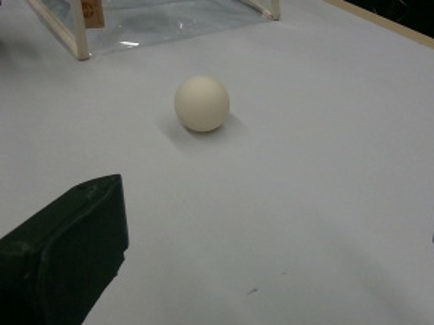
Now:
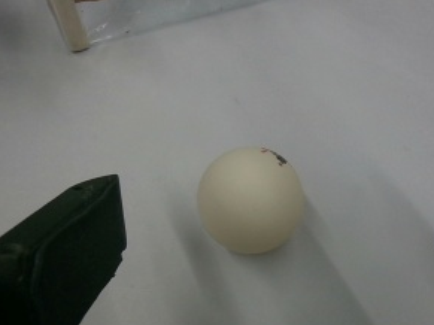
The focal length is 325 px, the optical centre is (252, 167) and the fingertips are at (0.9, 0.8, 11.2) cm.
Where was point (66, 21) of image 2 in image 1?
[79, 39]
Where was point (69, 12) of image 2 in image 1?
[81, 33]
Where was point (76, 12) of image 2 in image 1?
[85, 34]
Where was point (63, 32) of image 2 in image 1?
[74, 46]
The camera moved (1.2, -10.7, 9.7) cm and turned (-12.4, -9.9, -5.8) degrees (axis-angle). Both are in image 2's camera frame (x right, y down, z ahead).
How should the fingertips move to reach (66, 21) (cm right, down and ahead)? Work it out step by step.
Match in image 1: (79, 39)
Lens distortion: small
Without the rotation = (79, 39) rotated by (12.4, 9.9, 5.8) degrees = (147, -53)
Parallax in x = 147 − 66 = 81 px
Pixels from centre = 147 − 252 = -105 px
Depth = (focal length × move right − pixels from centre × move ahead) ÷ parallax = (325 × 1.2 − (-105) × 9.7) ÷ 81 = (390 − (-1018.5)) ÷ 81 = 1408.5 ÷ 81 = 17.4 cm
Right of the camera ≈ -10.1 cm
Down from the camera ≈ -7.9 cm
From the fingertips = (right, down, depth) − fingertips = (-10.1, -7.9, 17.4) − (0.9, 0.8, 11.2) = (-11.0, -8.7, 6.2) cm
Would the fingertips close on that exact spot? no
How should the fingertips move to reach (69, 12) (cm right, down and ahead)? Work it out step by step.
Match in image 1: (81, 33)
Lens distortion: small
Without the rotation = (81, 33) rotated by (12.4, 9.9, 5.8) degrees = (149, -60)
Parallax in x = 149 − 69 = 80 px
Pixels from centre = 149 − 252 = -103 px
Depth = (focal length × move right − pixels from centre × move ahead) ÷ parallax = (325 × 1.2 − (-103) × 9.7) ÷ 80 = (390 − (-999.1)) ÷ 80 = 1389.1 ÷ 80 = 17.4 cm
Right of the camera = (x − centre x) × depth ÷ focal length = (69 − 252) × 17.4 ÷ 325 = -9.8 cm
Down from the camera = (y − centre y) × depth ÷ focal length = (12 − 167) × 17.4 ÷ 325 = -8.3 cm
From the fingertips = (right, down, depth) − fingertips = (-9.8, -8.3, 17.4) − (0.9, 0.8, 11.2) = (-10.7, -9.1, 6.2) cm
Would the fingertips close on that exact spot? no
